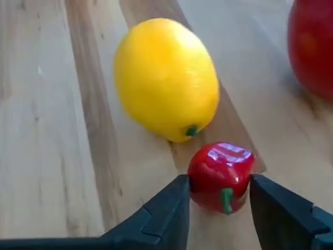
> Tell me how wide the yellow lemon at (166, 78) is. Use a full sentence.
The breadth of the yellow lemon at (166, 78) is about 59 mm.
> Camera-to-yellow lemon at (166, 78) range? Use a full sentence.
The z-distance from the camera to the yellow lemon at (166, 78) is 114 mm.
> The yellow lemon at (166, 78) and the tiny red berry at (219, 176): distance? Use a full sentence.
The yellow lemon at (166, 78) and the tiny red berry at (219, 176) sit about 50 mm from each other.
